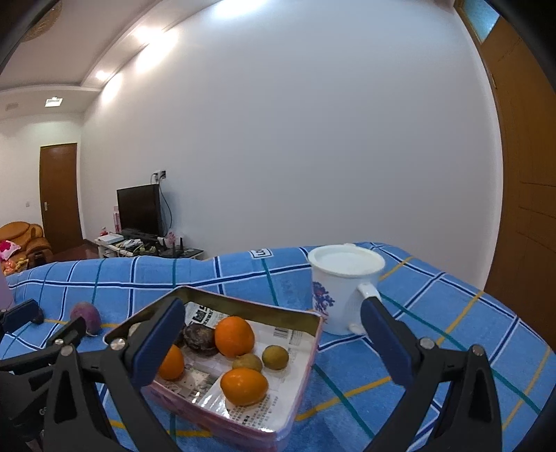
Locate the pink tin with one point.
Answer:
[222, 422]

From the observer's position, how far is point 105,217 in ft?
7.809

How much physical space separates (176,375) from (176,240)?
5.135 feet

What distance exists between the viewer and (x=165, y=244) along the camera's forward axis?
1521 millimetres

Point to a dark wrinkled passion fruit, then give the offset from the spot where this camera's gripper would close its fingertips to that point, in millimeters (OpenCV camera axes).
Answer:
[201,340], offset (-77, 74, 74)

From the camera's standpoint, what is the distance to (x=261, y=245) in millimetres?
1400

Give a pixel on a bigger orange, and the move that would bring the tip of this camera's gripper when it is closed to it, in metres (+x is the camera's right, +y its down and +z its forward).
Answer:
[234, 336], offset (-0.039, 0.063, 0.068)

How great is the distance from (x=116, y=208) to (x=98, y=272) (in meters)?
2.325

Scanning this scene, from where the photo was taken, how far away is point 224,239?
151.3 centimetres

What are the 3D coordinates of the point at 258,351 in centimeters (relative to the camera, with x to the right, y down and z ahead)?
(-1.6, 13.0, 22.1)

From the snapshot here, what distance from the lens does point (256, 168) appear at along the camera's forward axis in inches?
50.77

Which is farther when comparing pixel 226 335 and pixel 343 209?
pixel 343 209

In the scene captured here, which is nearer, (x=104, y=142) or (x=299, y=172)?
(x=299, y=172)

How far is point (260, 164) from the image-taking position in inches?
50.06

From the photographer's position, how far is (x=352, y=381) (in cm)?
16.5

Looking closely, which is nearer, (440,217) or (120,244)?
(440,217)

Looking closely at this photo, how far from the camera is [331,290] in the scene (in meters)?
0.229

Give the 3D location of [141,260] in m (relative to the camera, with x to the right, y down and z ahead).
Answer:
(-0.229, 0.040, 0.323)

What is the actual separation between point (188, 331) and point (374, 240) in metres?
1.108

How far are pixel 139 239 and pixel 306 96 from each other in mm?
1805
